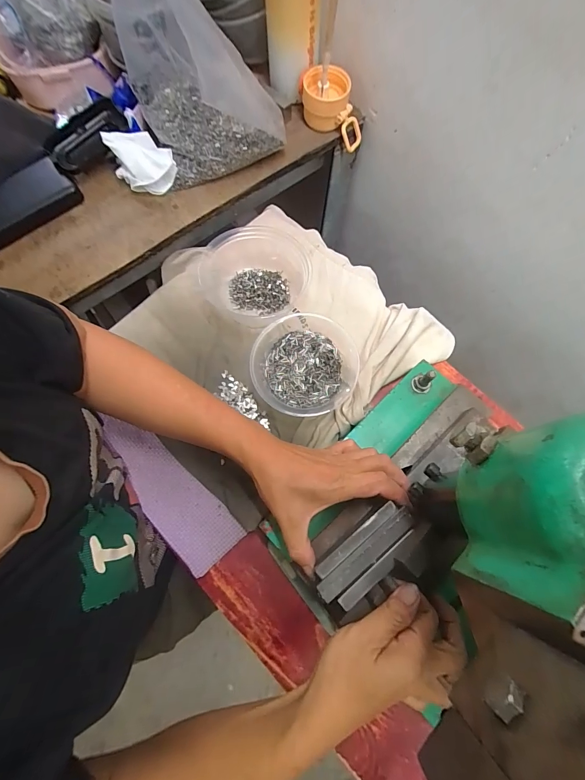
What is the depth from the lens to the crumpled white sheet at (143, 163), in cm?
46.1
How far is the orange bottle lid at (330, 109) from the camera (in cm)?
51.0
